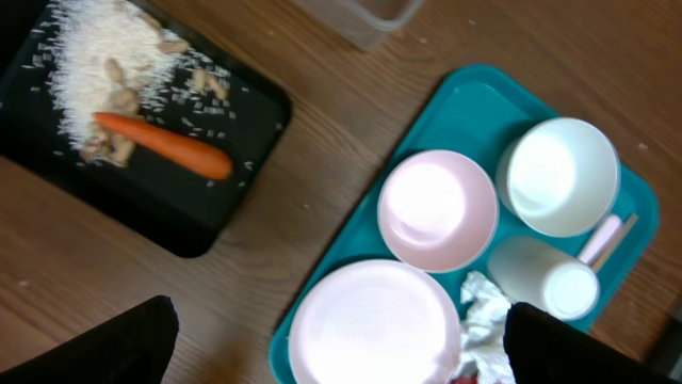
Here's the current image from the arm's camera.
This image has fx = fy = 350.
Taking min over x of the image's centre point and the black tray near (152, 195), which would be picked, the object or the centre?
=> the object
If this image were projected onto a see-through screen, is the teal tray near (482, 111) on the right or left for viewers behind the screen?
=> left
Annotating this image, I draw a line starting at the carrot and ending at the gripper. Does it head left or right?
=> right
